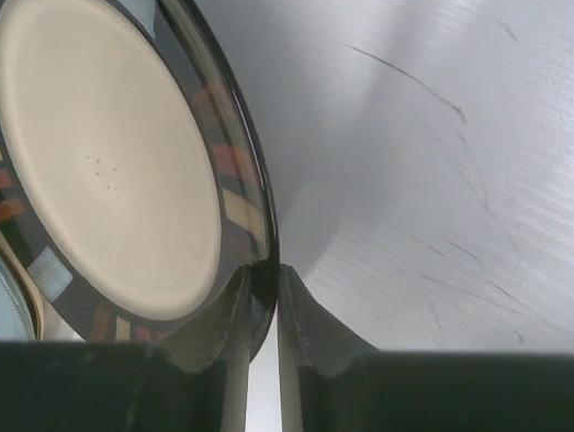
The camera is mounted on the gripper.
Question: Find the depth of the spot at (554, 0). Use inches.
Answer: 5.0 in

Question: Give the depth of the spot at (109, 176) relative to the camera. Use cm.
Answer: 21.2 cm

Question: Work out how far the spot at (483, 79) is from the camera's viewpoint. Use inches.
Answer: 5.6 in

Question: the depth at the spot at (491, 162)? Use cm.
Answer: 15.3 cm

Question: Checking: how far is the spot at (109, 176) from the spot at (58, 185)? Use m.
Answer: 0.041 m

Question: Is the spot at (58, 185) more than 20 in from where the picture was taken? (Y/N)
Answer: N

